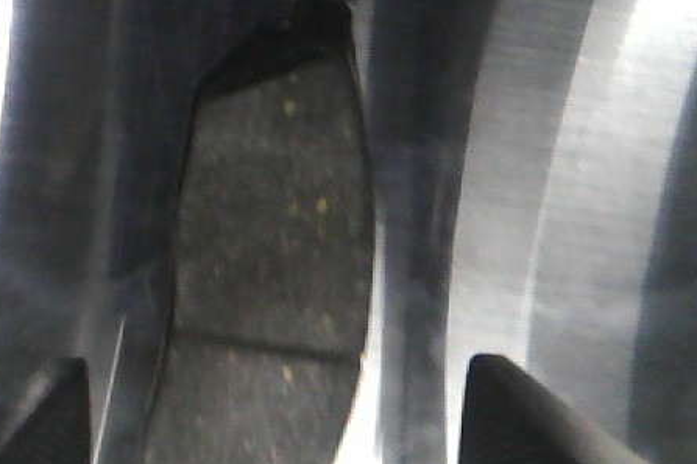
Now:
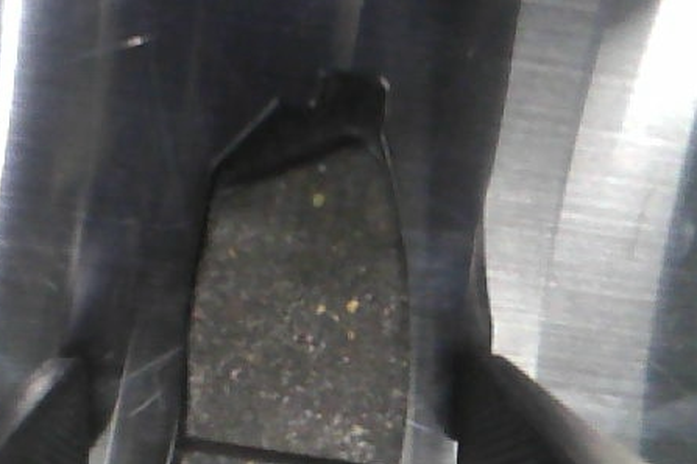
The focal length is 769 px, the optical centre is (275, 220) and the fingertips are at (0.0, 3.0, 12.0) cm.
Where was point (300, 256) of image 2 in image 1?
[274, 160]
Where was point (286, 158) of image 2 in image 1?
[261, 71]
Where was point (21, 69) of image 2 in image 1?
out of view
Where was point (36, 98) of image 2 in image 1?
[35, 19]
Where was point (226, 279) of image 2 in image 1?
[209, 182]
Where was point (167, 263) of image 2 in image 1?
[158, 173]
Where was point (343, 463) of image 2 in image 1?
[315, 353]
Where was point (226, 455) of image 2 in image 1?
[211, 346]
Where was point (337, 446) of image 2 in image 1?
[310, 336]
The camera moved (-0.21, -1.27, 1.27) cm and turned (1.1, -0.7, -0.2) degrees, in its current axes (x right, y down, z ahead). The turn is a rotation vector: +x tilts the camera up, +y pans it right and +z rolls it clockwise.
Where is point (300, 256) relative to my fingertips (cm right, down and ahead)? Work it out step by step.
Same point in image 1: (274, 160)
Lens distortion: small
Corrected for the turn = (274, 160) rotated by (-1.1, 0.7, 0.2) degrees = (284, 175)
Parallax in y = 175 − 256 = -81 px
Pixels from centre = 175 − 220 = -45 px
Depth = (focal length × move down − pixels from centre × move ahead) / parallax = (769 × (-1.27) − (-45) × 1.27) / (-81) = (-976.63 − (-57.15)) / (-81) = -919.48 / (-81) = 11.4 cm
Right of the camera = (x − centre x) × depth / focal length = (300 − 275) × 11.4 / 769 = 0.4 cm
Down from the camera = (y − centre y) × depth / focal length = (256 − 220) × 11.4 / 769 = 0.5 cm
Offset = (right, down, depth) − fingertips = (0.4, 0.5, 11.4) − (0.0, 3.0, 12.0) = (0.4, -2.5, -0.6) cm
Between the fingers? no
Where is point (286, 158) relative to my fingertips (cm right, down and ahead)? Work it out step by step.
Same point in image 1: (261, 71)
Lens distortion: small
Corrected for the turn = (261, 71) rotated by (-1.1, 0.7, 0.2) degrees = (271, 86)
Parallax in y = 86 − 158 = -72 px
Pixels from centre = 86 − 220 = -134 px
Depth = (focal length × move down − pixels from centre × move ahead) / parallax = (769 × (-1.27) − (-134) × 1.27) / (-72) = (-976.63 − (-170.18)) / (-72) = -806.45 / (-72) = 11.2 cm
Right of the camera = (x − centre x) × depth / focal length = (286 − 275) × 11.2 / 769 = 0.2 cm
Down from the camera = (y − centre y) × depth / focal length = (158 − 220) × 11.2 / 769 = -0.9 cm
Offset = (right, down, depth) − fingertips = (0.2, -0.9, 11.2) − (0.0, 3.0, 12.0) = (0.2, -3.9, -0.8) cm
Between the fingers? no
